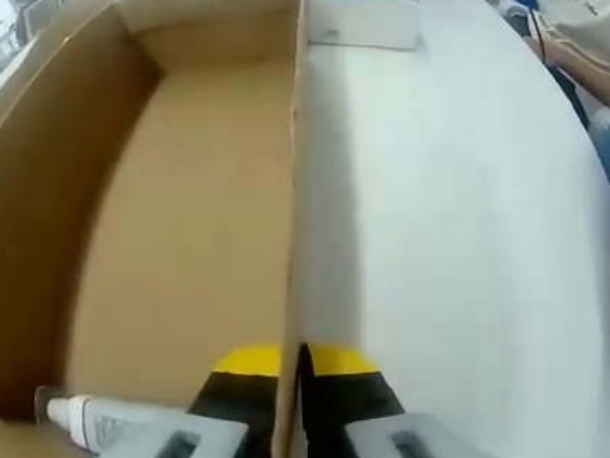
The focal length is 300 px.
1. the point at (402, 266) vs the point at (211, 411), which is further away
Comparing the point at (402, 266) with the point at (211, 411), the object at greater depth is the point at (402, 266).
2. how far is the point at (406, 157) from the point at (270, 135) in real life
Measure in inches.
A straight line from the point at (270, 135) to the point at (406, 157) would be 3.4 inches long.
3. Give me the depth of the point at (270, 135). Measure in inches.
The point at (270, 135) is at a depth of 7.1 inches.
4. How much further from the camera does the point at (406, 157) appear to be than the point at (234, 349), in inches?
The offset in depth of the point at (406, 157) relative to the point at (234, 349) is 1.8 inches.
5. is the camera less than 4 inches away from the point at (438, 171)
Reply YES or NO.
NO.
